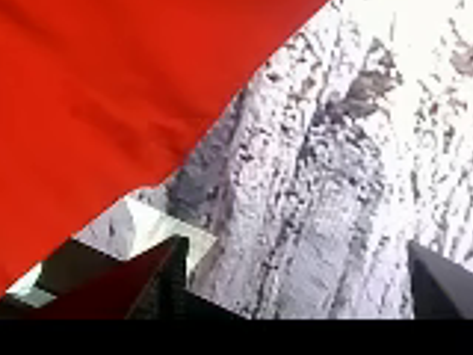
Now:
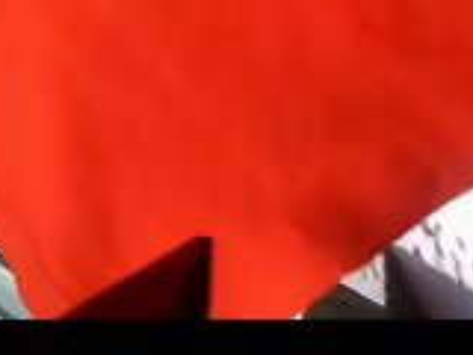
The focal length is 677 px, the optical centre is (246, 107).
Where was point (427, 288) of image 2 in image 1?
on the gripper
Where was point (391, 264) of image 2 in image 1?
on the gripper
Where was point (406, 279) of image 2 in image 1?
on the gripper
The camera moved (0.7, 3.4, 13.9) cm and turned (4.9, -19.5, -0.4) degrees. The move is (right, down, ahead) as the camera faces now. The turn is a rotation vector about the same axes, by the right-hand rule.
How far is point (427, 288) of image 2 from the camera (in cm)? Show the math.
Match in image 1: it moves with the camera, so can't triangulate
Depth by eye ≈ 12.9 cm
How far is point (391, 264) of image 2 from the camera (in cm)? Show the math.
Match in image 1: it moves with the camera, so can't triangulate
Depth by eye ≈ 15.0 cm
